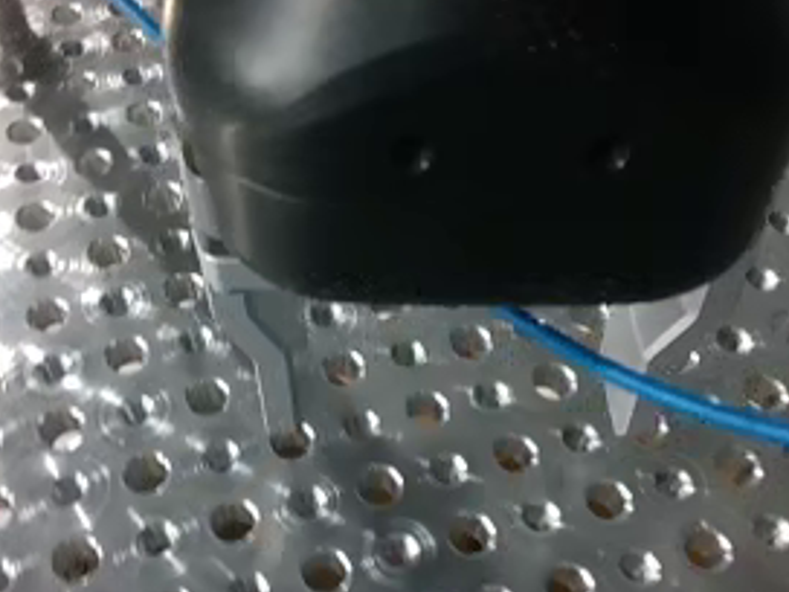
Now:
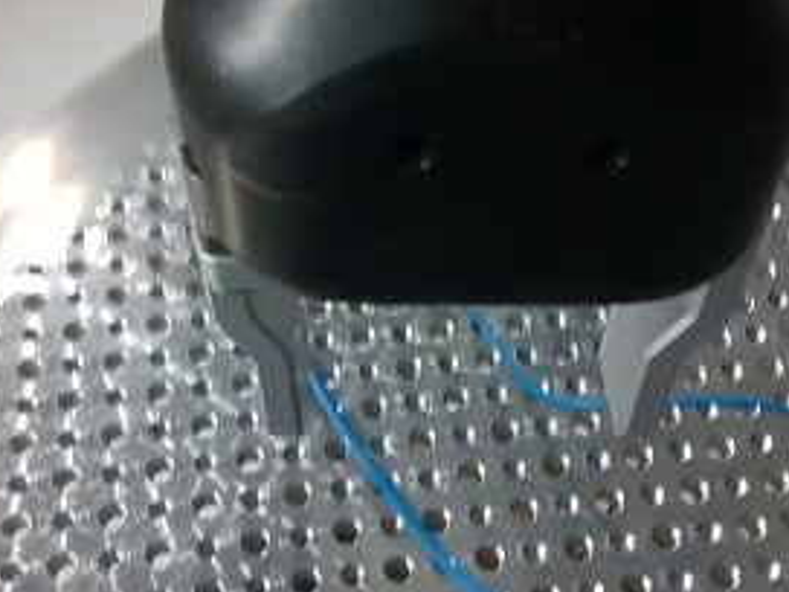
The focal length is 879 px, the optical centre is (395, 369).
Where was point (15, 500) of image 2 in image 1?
out of view
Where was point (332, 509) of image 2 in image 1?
[182, 373]
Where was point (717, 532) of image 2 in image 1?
[746, 343]
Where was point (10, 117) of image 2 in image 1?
out of view
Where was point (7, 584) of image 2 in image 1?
out of view
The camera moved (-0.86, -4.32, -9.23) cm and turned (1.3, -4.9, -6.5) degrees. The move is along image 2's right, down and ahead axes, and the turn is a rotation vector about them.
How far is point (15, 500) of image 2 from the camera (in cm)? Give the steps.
In image 1: out of view, so can't triangulate
Estimated depth ≈ 27.5 cm
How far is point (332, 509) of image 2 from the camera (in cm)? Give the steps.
In image 1: (182, 373)
Lens distortion: small
With the camera's turn undone = (182, 373) rotated by (-1.3, 4.9, 6.5) degrees = (260, 373)
Shift in y = 373 - 509 = -136 px
Pixels from centre = 373 - 369 = 4 px
Depth = (focal length · move down - pixels from centre · move ahead) / shift = (879 · (-4.32) - 4 · (-9.23)) / (-136) = (-3797.28 - (-36.92)) / (-136) = -3760.36 / (-136) = 27.6 cm
